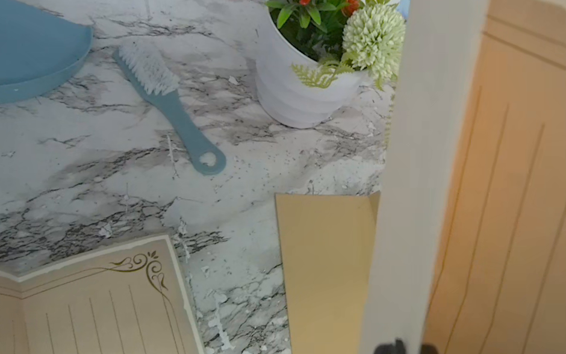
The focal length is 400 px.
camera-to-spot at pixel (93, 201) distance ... 394 mm
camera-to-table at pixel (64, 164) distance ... 403 mm
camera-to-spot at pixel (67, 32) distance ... 463 mm
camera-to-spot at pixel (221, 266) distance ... 396 mm
